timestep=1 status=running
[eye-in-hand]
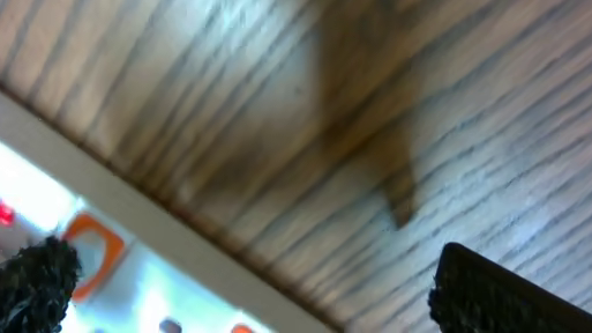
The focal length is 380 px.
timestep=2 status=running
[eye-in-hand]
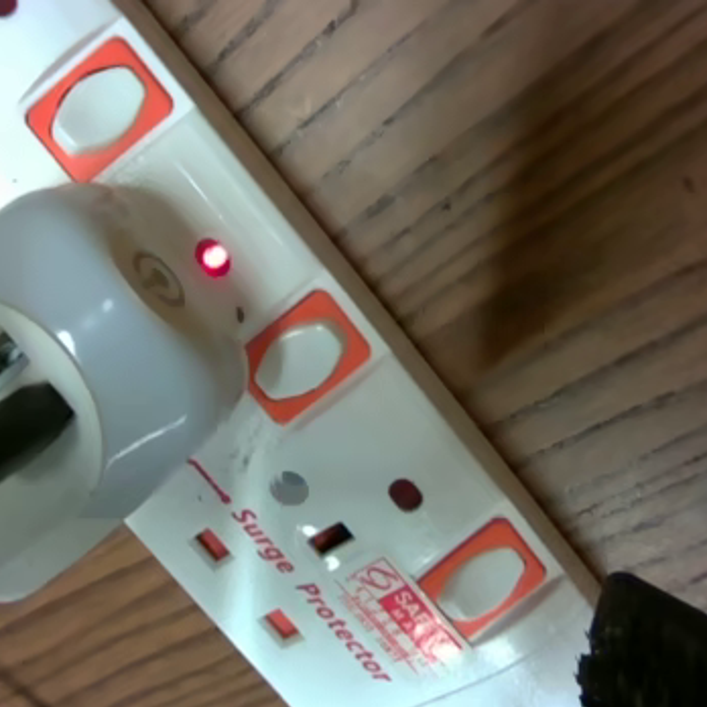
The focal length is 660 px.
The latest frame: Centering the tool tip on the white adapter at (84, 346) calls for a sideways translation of 2.5cm to the left.
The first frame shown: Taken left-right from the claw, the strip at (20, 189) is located 6.3cm to the left.
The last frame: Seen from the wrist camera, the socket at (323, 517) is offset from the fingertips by 0.9cm to the right.
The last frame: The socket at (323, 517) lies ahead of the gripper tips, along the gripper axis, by 3.0cm.
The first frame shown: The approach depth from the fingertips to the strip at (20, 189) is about 1.1cm.
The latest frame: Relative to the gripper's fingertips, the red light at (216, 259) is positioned 1.1cm to the left, 4.0cm up and 3.9cm forward.
